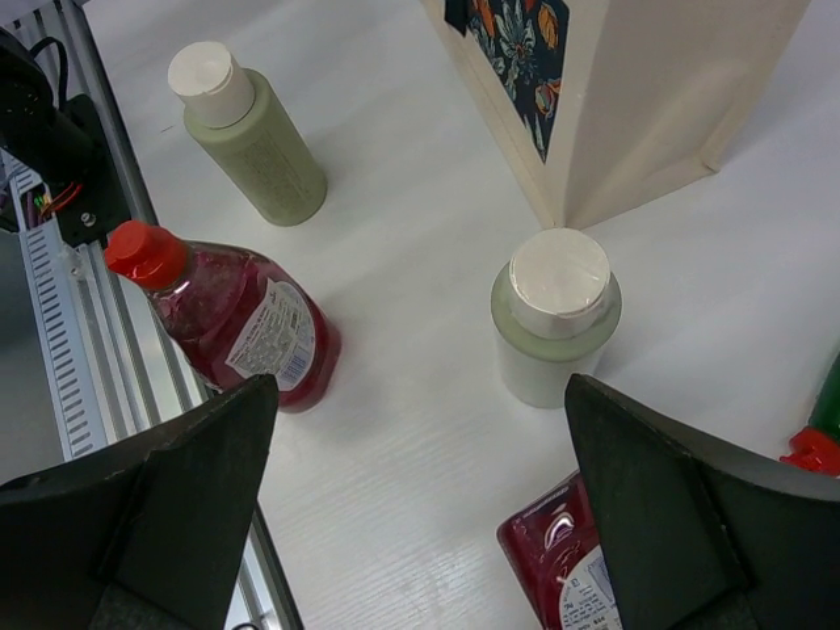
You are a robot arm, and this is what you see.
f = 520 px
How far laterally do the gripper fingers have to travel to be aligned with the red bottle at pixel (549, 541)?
Should be 0.074 m to the right.
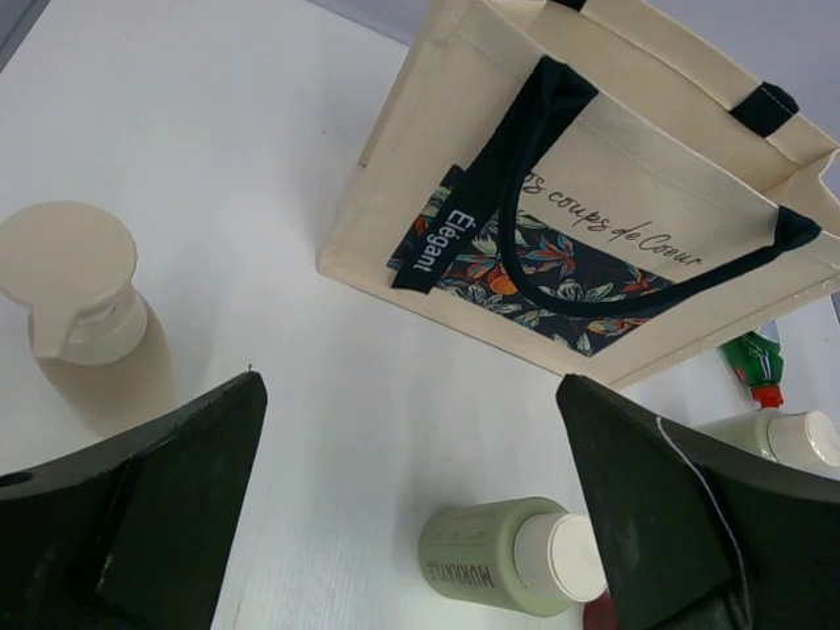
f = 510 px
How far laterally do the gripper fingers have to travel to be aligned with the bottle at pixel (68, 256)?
Should be 0.135 m to the left.
